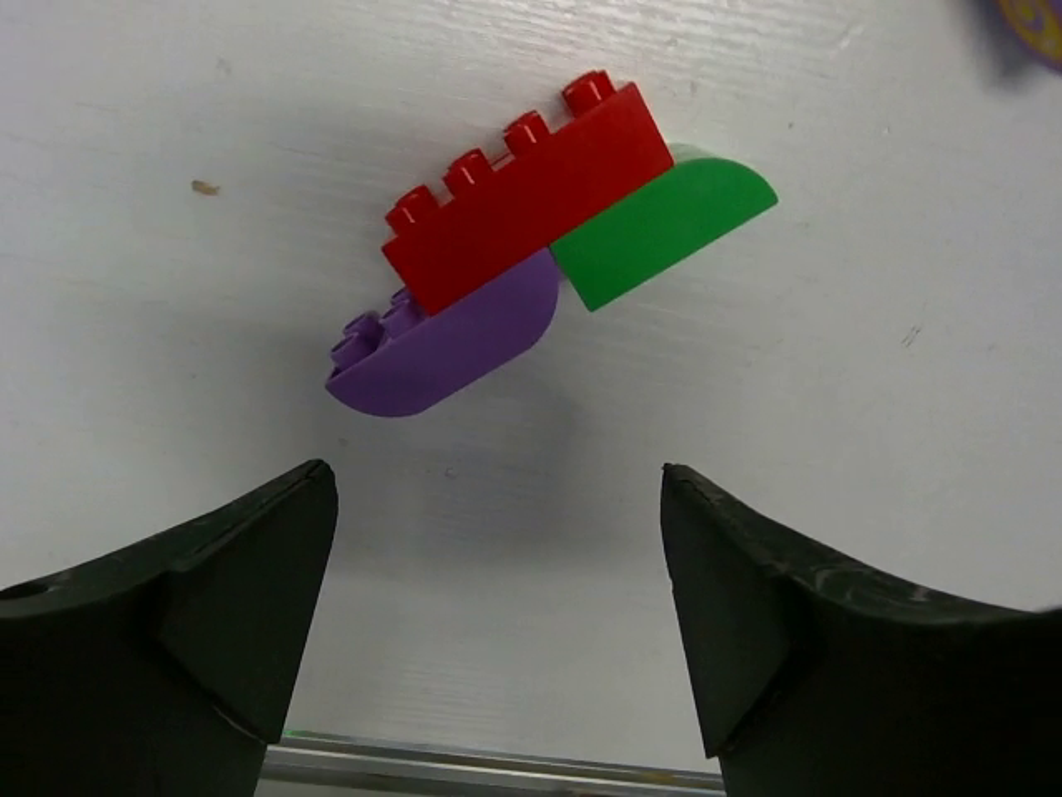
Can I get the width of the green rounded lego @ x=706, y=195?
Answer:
Approx. 1.8 cm.
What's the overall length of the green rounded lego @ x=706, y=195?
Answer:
Approx. 4.4 cm.
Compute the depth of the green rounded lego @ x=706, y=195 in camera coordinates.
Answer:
Approx. 13.9 cm.
